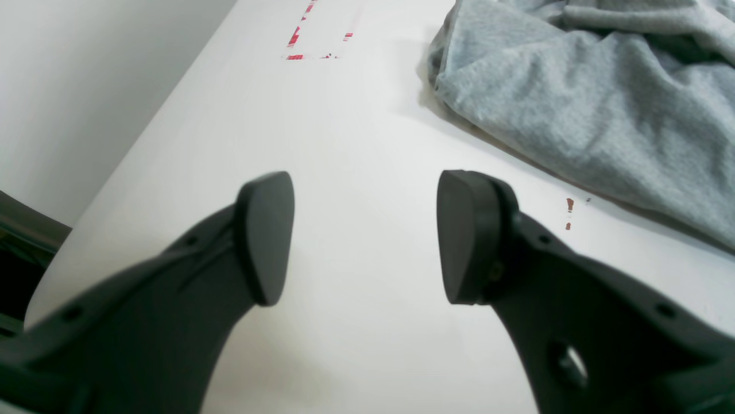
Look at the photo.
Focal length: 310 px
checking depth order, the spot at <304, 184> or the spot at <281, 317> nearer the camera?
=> The spot at <281, 317>
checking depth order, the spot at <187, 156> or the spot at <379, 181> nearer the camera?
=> The spot at <379, 181>
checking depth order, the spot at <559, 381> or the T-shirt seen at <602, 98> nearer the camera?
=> The spot at <559, 381>
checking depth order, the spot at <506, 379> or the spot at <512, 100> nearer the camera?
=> The spot at <506, 379>
